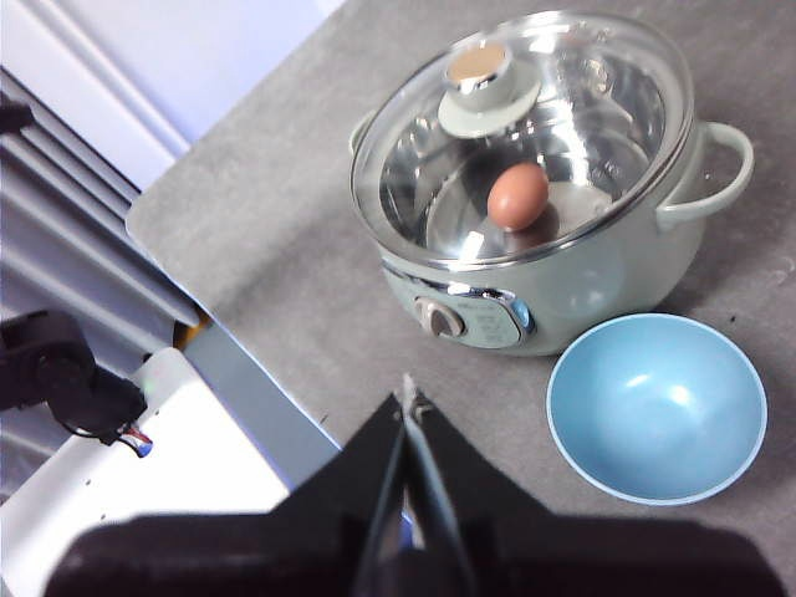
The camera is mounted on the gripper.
Where does the steamer located at [657, 408] sit laterally compared with the fingertips?
(A) left by 0.166 m
(B) right by 0.166 m
-> (B) right by 0.166 m
Along the gripper's forward direction, how far do the fingertips have left to the steamer located at [657, 408]?
(A) 0.205 m
(B) 0.102 m
(C) 0.051 m
-> (A) 0.205 m
